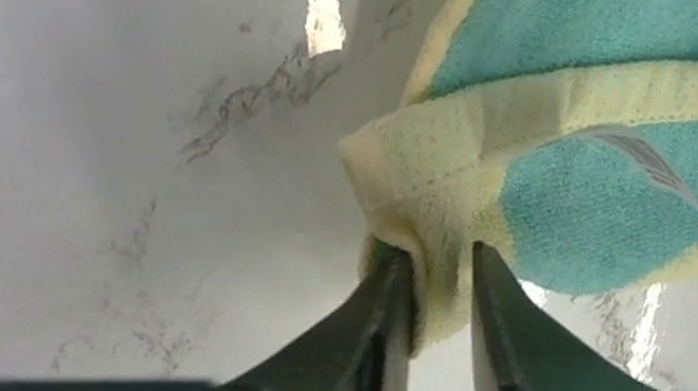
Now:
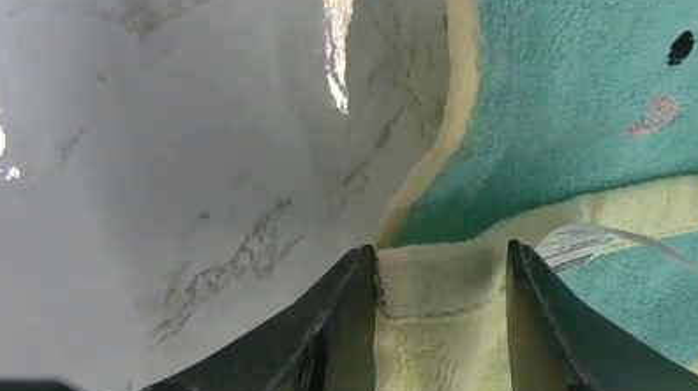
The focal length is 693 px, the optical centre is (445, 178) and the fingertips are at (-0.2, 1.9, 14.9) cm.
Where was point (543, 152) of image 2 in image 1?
out of view
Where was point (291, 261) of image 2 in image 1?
[328, 91]
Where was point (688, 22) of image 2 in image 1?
out of view
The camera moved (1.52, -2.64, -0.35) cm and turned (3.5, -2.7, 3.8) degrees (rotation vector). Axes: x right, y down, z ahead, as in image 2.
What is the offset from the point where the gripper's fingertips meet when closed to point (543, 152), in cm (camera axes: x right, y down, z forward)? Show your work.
In image 1: out of view, so can't triangulate
Depth by eye: about 15.5 cm
Right of the camera = (x - centre x) * depth / focal length = (543 - 445) * 15.5 / 693 = 2.2 cm
Down from the camera = (y - centre y) * depth / focal length = (152 - 178) * 15.5 / 693 = -0.6 cm
Offset = (right, down, depth) - fingertips = (2.2, -0.6, 15.5) - (-0.2, 1.9, 14.9) = (2.4, -2.5, 0.6) cm
Between the fingers? no
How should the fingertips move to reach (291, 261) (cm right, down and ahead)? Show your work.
In image 1: (328, 91)
Lens distortion: small
Without the rotation = (328, 91) rotated by (-3.5, 2.7, -3.8) degrees = (358, 141)
Disparity in y = 141 - 261 = -120 px
Pixels from centre = 141 - 178 = -37 px
Depth = (focal length * move down - pixels from centre * move ahead) / disparity = (693 * (-2.64) - (-37) * (-0.35)) / (-120) = (-1829.52 - 12.95) / (-120) = -1842.47 / (-120) = 15.4 cm
Right of the camera = (x - centre x) * depth / focal length = (291 - 445) * 15.4 / 693 = -3.4 cm
Down from the camera = (y - centre y) * depth / focal length = (261 - 178) * 15.4 / 693 = 1.8 cm
Offset = (right, down, depth) - fingertips = (-3.4, 1.8, 15.4) - (-0.2, 1.9, 14.9) = (-3.2, -0.1, 0.5) cm
Between the fingers? maybe
